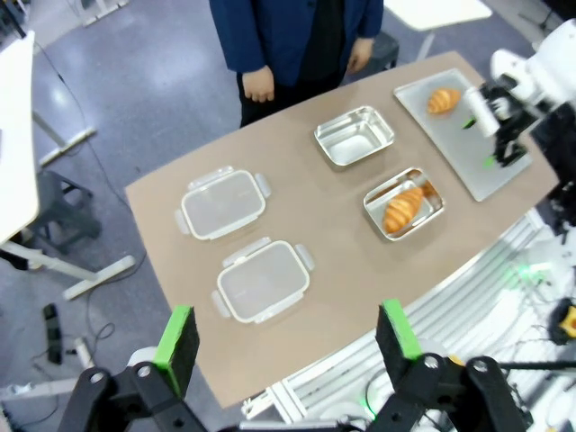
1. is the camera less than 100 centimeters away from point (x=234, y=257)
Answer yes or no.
yes
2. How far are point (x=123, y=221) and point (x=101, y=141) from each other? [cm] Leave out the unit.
62.6
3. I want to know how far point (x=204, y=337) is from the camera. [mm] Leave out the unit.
672
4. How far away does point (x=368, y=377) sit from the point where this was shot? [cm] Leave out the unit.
76.6
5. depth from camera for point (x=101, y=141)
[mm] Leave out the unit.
1875
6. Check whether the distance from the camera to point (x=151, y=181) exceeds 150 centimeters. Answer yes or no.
no
